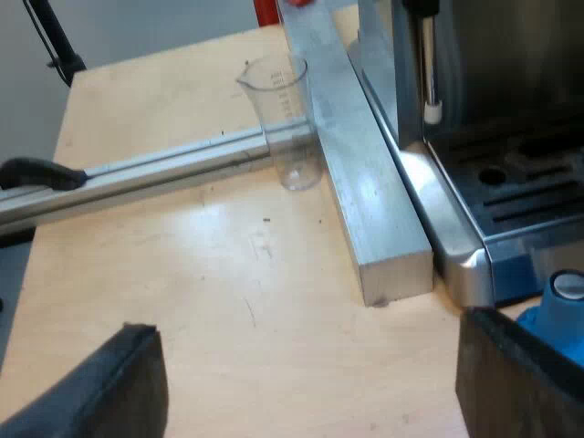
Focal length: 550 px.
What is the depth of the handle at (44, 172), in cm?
55.0
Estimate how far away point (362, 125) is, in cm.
47.1
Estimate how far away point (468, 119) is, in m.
0.428
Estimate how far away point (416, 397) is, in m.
0.356
